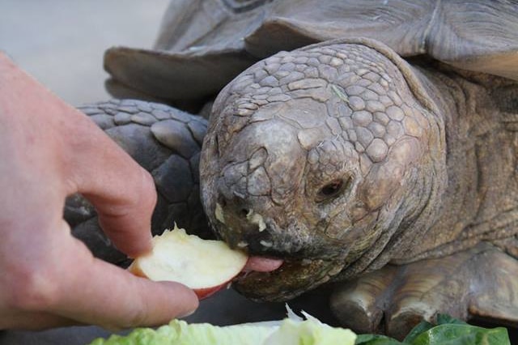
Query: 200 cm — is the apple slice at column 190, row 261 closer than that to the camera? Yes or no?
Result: Yes
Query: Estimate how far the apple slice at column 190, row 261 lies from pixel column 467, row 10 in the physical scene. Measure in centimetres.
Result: Somewhere around 28.6 cm.
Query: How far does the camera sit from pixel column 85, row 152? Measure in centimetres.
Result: 68.1 cm, roughly.
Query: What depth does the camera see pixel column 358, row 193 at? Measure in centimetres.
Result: About 82.1 cm.
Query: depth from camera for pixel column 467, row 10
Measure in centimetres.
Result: Looks like 94.1 cm.
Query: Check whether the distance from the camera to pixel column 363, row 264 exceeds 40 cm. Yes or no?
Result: Yes
